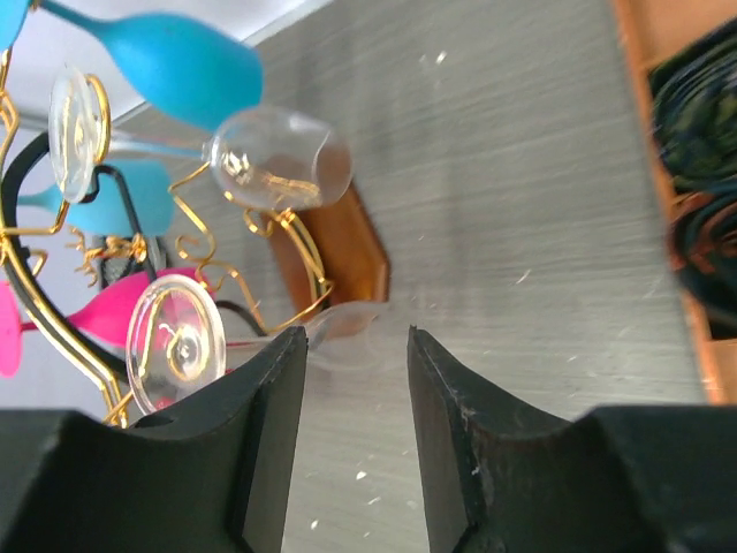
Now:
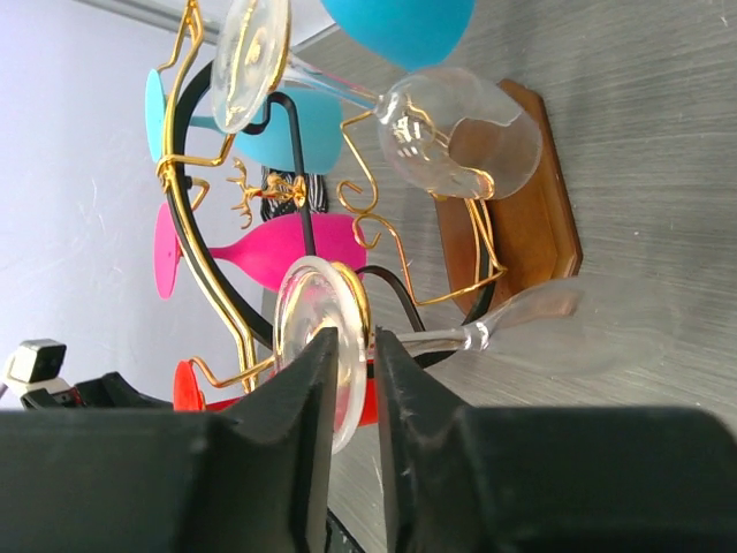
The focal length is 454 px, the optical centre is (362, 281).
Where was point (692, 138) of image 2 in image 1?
[440, 164]
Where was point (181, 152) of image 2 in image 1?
[13, 225]
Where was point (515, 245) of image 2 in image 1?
[340, 265]
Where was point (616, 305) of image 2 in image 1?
[421, 295]
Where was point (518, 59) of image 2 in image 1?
[313, 118]
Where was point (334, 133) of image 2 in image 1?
[164, 197]
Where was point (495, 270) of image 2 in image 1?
[327, 286]
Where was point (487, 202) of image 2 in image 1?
[312, 233]
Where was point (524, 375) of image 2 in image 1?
[370, 370]
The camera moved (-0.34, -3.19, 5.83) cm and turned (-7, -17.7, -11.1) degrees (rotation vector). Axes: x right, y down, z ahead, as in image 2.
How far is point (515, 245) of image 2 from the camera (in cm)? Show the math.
In image 1: (340, 265)
Lens distortion: small
With the camera's turn undone = (340, 265) rotated by (7, 17.7, 11.1) degrees = (492, 217)
Shift in y = 217 - 245 = -28 px
Pixels from centre = 217 - 281 = -64 px
Depth = (focal length × move down - pixels from centre × move ahead) / shift = (454 × (-3.19) - (-64) × 5.83) / (-28) = (-1448.26 - (-373.12)) / (-28) = -1075.14 / (-28) = 38.4 cm
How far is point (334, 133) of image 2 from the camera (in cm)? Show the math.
In image 1: (164, 197)
Lens distortion: small
With the camera's turn undone = (164, 197) rotated by (7, 17.7, 11.1) degrees = (335, 124)
Shift in y = 124 - 133 = -9 px, too small to triangulate
Estimated depth ≈ 45.3 cm
